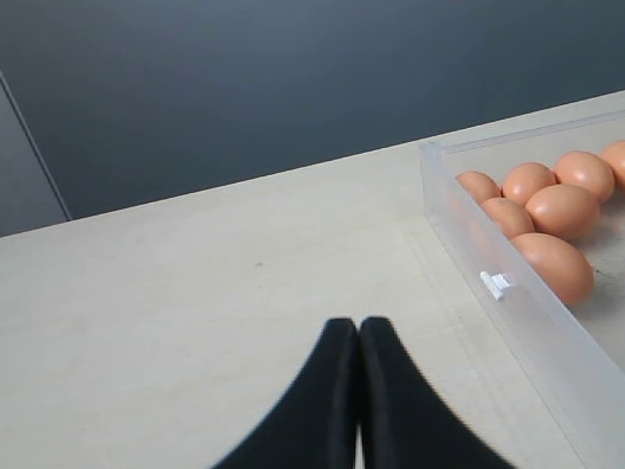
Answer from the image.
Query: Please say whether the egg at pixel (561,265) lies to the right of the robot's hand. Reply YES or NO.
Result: YES.
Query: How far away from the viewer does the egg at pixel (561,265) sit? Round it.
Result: 35 centimeters or so.
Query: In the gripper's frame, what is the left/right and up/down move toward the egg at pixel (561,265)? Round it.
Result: It's 13 centimeters right and 9 centimeters down.
